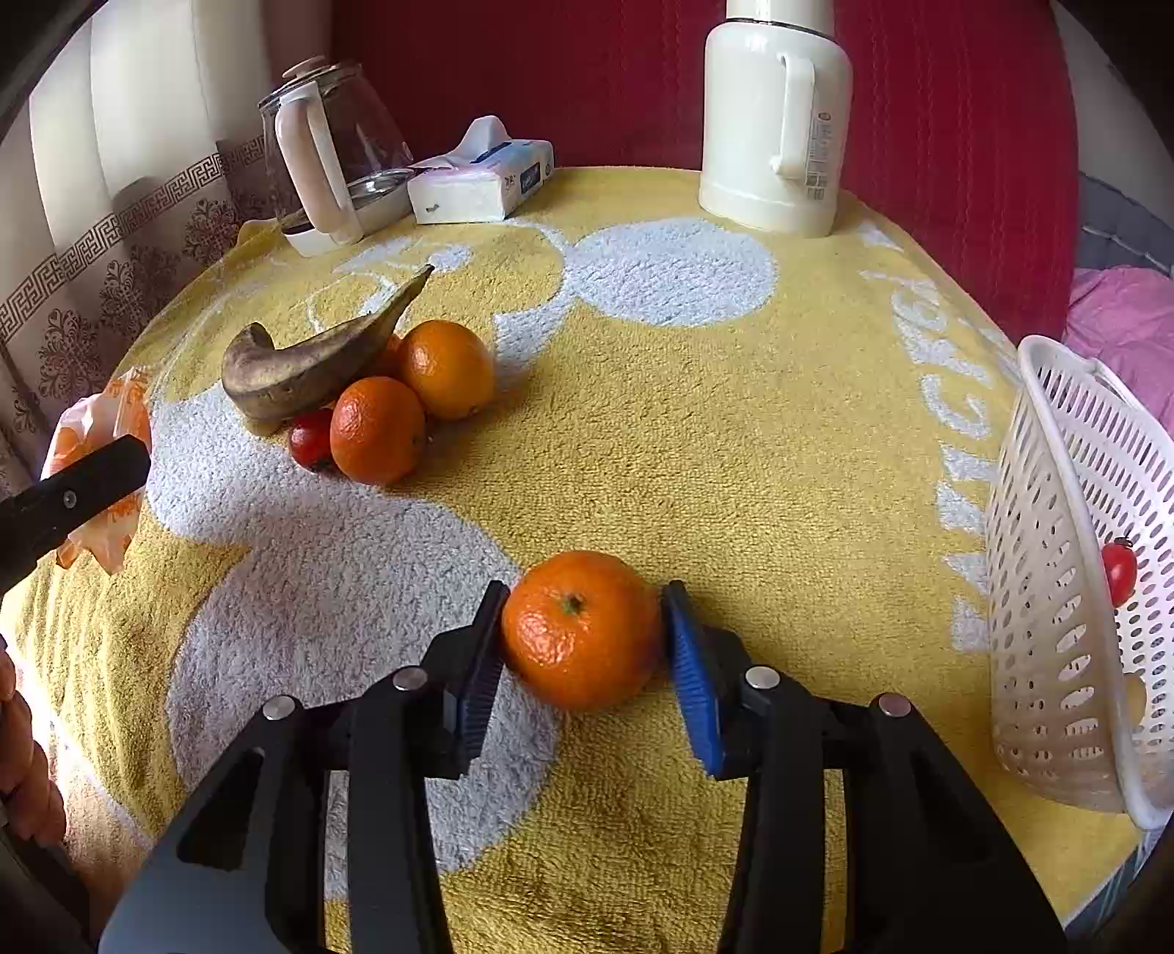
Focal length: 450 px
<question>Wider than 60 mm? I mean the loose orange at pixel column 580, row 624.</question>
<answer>no</answer>
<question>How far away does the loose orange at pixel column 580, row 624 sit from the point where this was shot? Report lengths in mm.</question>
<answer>Around 94 mm.</answer>
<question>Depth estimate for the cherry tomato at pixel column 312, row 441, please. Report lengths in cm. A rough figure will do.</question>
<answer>Roughly 15 cm from the viewpoint.</answer>
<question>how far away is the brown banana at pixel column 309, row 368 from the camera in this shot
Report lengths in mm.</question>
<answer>It's roughly 136 mm from the lens.</answer>
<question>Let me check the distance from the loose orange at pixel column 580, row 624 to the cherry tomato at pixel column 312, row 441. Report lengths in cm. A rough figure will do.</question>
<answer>It's about 13 cm.</answer>
